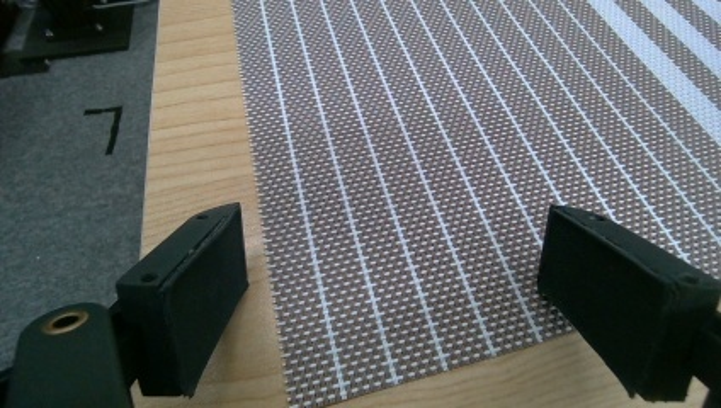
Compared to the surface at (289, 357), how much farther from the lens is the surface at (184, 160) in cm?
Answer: About 2.8 centimetres.
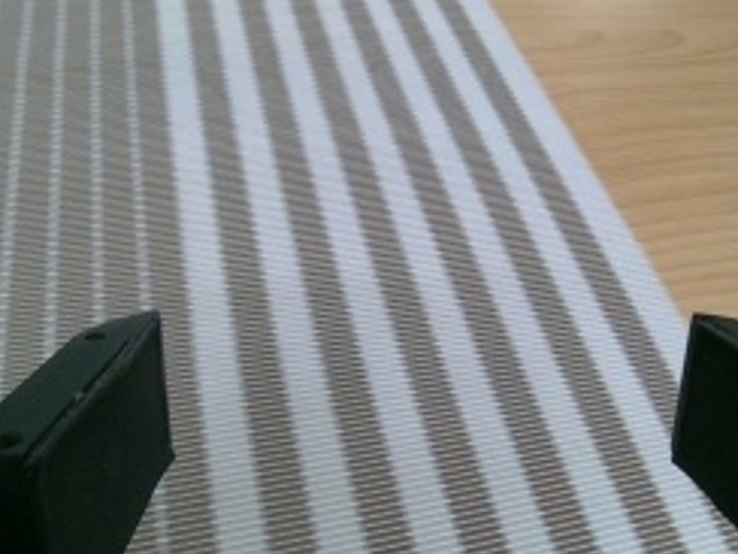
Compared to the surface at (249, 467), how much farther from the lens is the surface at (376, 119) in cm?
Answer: About 9.0 centimetres.
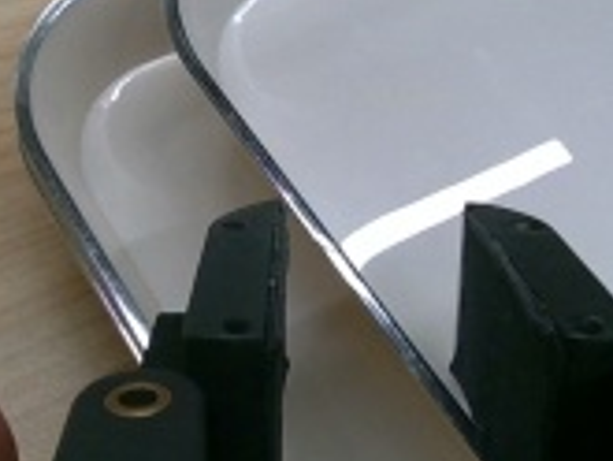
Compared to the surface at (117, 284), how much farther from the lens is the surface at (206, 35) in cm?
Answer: About 3.9 centimetres.
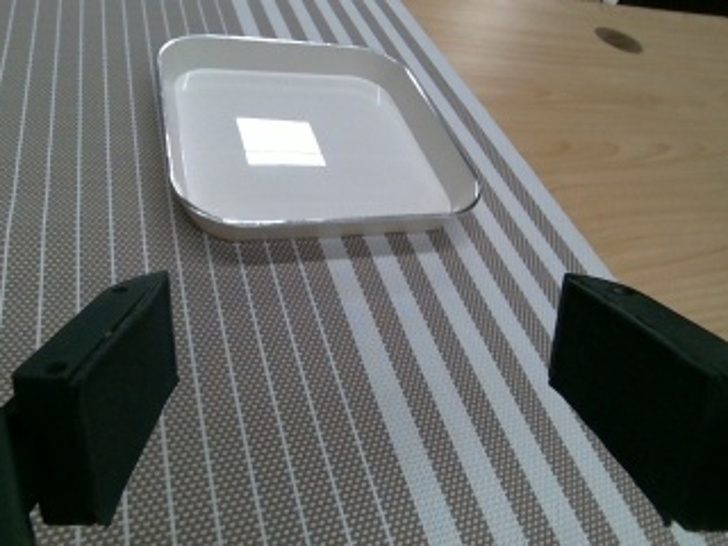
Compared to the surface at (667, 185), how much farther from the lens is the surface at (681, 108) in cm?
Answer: About 8.8 centimetres.
